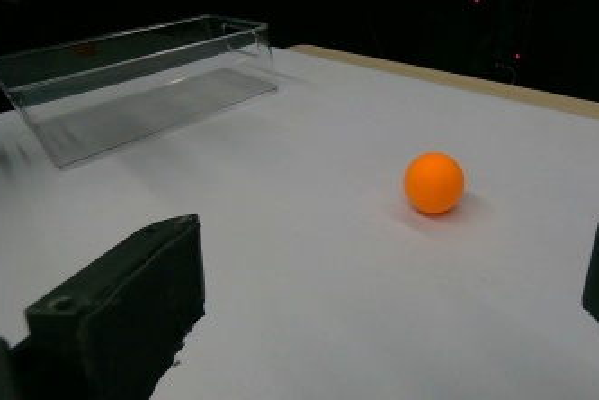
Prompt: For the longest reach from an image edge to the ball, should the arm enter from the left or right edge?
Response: left

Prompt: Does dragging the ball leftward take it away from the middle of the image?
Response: no

